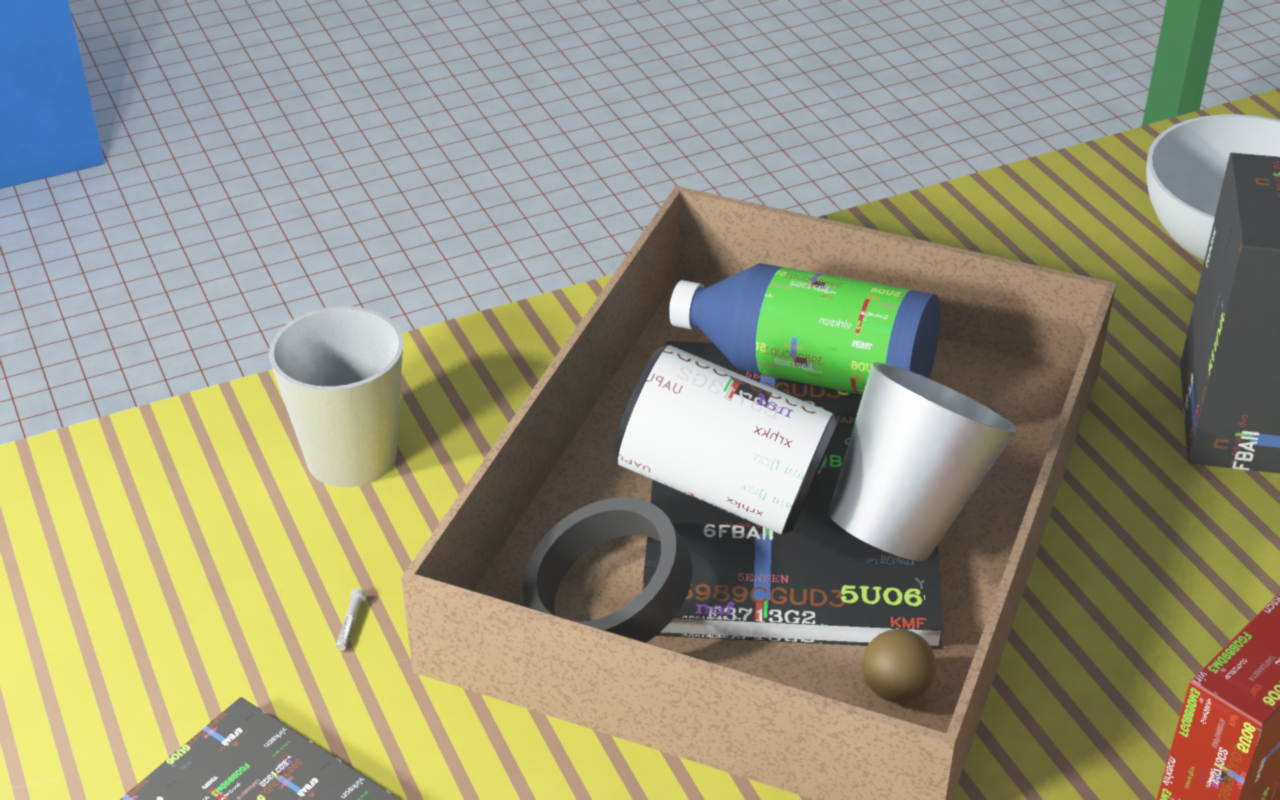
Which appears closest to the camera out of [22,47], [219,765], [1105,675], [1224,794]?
[1224,794]

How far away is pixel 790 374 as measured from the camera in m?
1.16

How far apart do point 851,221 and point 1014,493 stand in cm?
30.4

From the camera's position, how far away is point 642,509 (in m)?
1.05

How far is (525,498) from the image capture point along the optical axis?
1.12 m

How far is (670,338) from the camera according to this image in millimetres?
1251

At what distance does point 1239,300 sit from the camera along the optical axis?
1072 mm

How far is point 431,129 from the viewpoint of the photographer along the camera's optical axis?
9.439 ft

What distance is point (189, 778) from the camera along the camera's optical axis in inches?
37.47

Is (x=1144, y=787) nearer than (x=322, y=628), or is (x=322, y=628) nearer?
(x=1144, y=787)

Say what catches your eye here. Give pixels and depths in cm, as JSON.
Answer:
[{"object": "bottle", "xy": [812, 325], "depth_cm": 113.5}]

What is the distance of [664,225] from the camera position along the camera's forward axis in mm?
1244

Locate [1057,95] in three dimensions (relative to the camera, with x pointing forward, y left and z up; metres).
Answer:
(2.944, -0.663, 0.484)

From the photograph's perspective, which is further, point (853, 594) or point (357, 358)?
point (357, 358)

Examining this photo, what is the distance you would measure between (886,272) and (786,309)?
12.1cm

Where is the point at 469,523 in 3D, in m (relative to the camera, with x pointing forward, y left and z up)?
(1.040, 0.096, -0.069)

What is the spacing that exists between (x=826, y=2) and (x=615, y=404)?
6.971 feet

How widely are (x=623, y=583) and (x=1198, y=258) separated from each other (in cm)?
52.0
